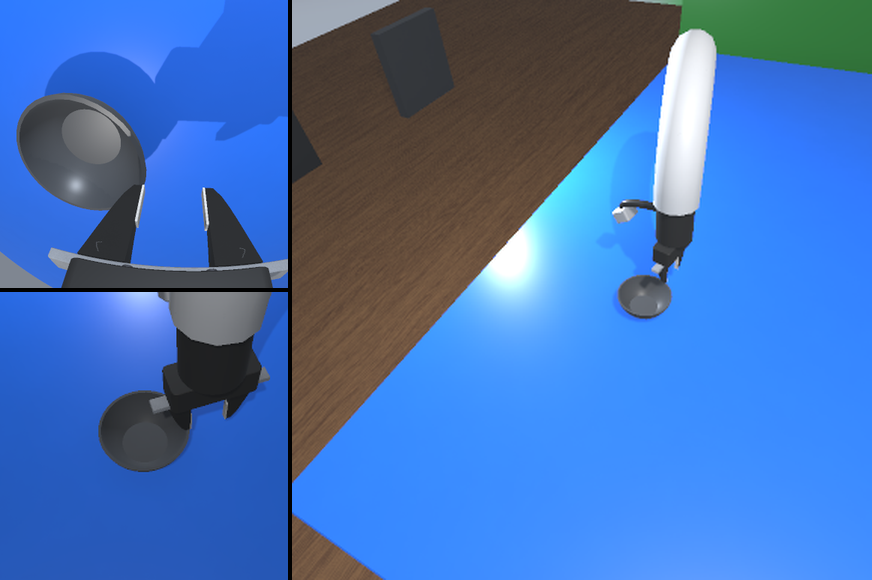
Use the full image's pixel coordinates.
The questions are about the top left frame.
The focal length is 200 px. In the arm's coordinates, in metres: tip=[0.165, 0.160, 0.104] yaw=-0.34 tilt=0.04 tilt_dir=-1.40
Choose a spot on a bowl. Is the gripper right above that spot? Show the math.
Bowl: pixel (80, 150)
Where the gripper would land: (174, 153)
Gap right in the image ~ -0.078 m
Gap up in the image ~ 0.003 m
Image right, in the arm's axes = (cos(yaw), sin(yaw)) = (cos(-0.34), sin(-0.34)) = (0.943, -0.333)
Image up, in the arm's axes = (-sin(yaw), cos(yaw)) = (0.333, 0.943)
Move = gap right * image right + gap up * image up = -0.078 * (0.943, -0.333) + 0.003 * (0.333, 0.943) = (-0.073, 0.029) m
Target = tip + move = (0.165, 0.160) + (-0.073, 0.029) = (0.092, 0.189) m
Length of the move = sqrt((-0.073)**2 + 0.029**2) = 0.079 m
Lined up (within 0.02 m)? 0.079 >= 0.02, so no
